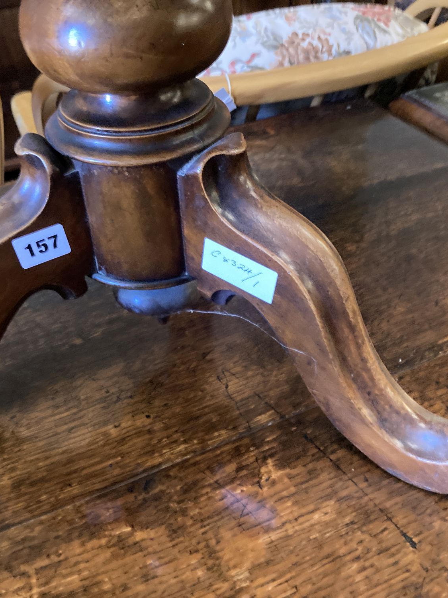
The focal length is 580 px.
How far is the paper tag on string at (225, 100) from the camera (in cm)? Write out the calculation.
Endpoints: (218, 89), (235, 109)
Physical size ≈ 3.2 cm
Size in the image = √((235 - 218)² + (109 - 89)²) = 26 px
Depth = focal length × physical size / size in the image = 580 × 3.2 / 26 = 71.4 cm
